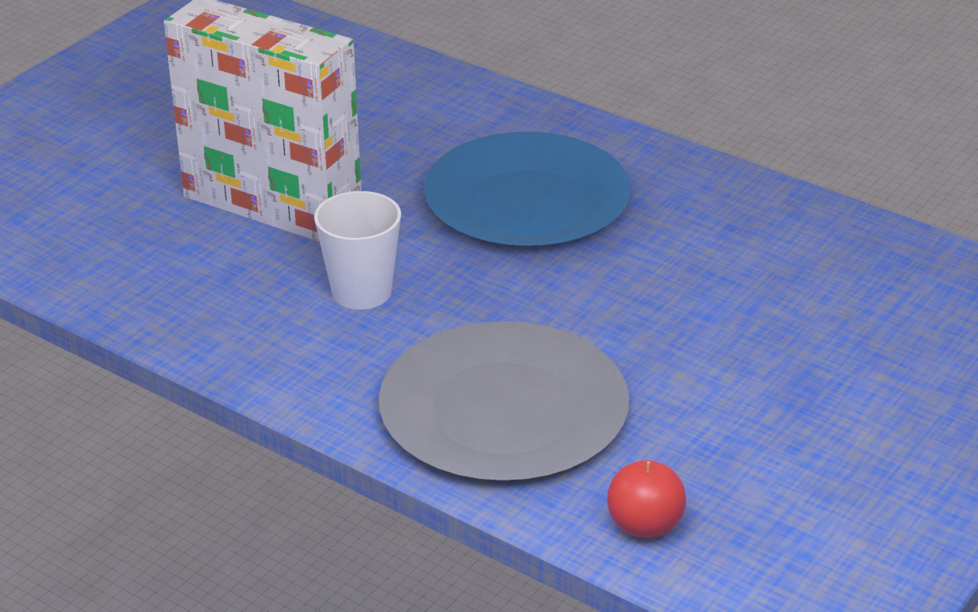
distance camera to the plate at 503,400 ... 5.9 ft
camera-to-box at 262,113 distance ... 6.4 ft
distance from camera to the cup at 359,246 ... 6.1 ft
